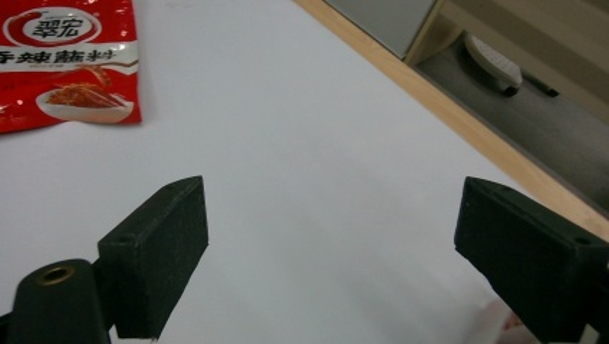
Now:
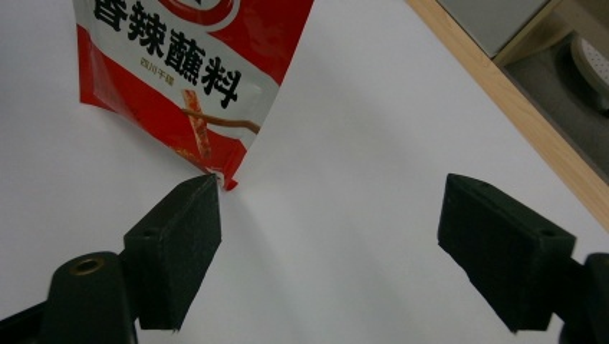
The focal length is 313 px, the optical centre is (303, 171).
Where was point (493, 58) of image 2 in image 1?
[403, 58]
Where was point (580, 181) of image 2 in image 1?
[457, 120]
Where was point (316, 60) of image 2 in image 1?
[213, 50]
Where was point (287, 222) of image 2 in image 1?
[196, 175]
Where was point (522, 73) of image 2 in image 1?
[431, 69]
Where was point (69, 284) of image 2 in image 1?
on the gripper
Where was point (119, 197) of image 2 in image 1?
[25, 174]
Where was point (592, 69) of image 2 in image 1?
[484, 58]
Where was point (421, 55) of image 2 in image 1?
[308, 38]
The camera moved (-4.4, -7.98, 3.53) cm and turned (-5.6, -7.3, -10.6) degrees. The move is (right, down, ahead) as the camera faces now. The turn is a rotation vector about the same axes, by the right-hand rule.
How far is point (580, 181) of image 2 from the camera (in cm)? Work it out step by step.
Same point in image 1: (457, 120)
Lens distortion: small
Corrected for the turn = (457, 120) rotated by (5.6, 7.3, 10.6) degrees = (524, 119)
Disparity in y = 119 - 181 = -62 px
Pixels from centre = 119 - 171 = -52 px
Depth = (focal length * move down - pixels from centre * move ahead) / disparity = (313 * (-7.98) - (-52) * 3.53) / (-62) = (-2497.74 - (-183.56)) / (-62) = -2314.18 / (-62) = 37.3 cm
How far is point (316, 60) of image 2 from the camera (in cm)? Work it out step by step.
Same point in image 1: (213, 50)
Lens distortion: small
Corrected for the turn = (213, 50) rotated by (5.6, 7.3, 10.6) degrees = (278, 5)
Disparity in y = 5 - 60 = -55 px
Pixels from centre = 5 - 171 = -166 px
Depth = (focal length * move down - pixels from centre * move ahead) / disparity = (313 * (-7.98) - (-166) * 3.53) / (-55) = (-2497.74 - (-585.98)) / (-55) = -1911.76 / (-55) = 34.8 cm
